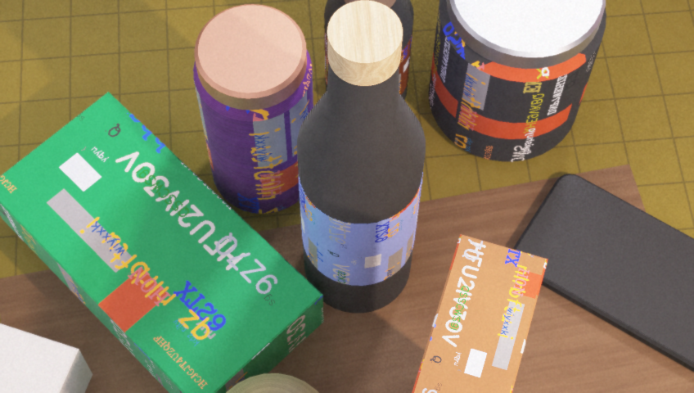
Between the spot at pixel (431, 24) and the bottle @ (360, 166), which is further from where the shot was taken? Reply in plain English.

The spot at pixel (431, 24), I'd say.

Please estimate how far the bottle @ (360, 166) lies from the jar @ (253, 104). Reply in plain English.

Best guess: 0.083 metres.

Estimate the real-world distance between the spot at pixel (119, 289) and the spot at pixel (292, 151). Reply in plain English.

It's about 0.116 metres.

What's the range from the camera to the spot at pixel (475, 8)? Reply in plain English.

Approximately 0.647 metres.

The jar @ (253, 104) — depth? Reply in plain English.

About 0.610 metres.

